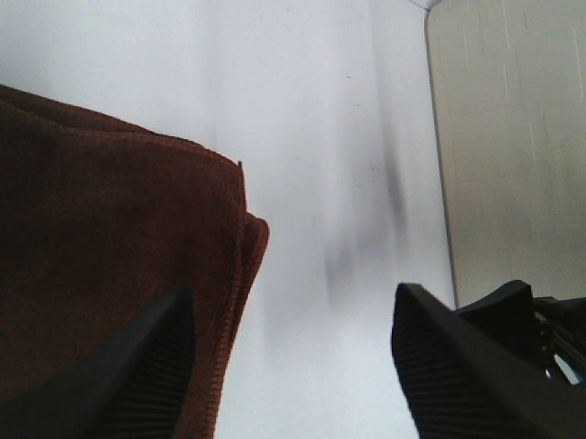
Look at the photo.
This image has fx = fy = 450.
point 50,74 camera range = 0.183 m.
point-to-point distance point 374,315–point 50,74 = 0.241 m.
estimated depth of point 374,315 = 0.314 m.
distance from camera to point 60,144 = 0.169 m.
more distant: point 407,78 or point 102,362 = Point 407,78.
estimated depth of point 257,291 = 0.243 m.
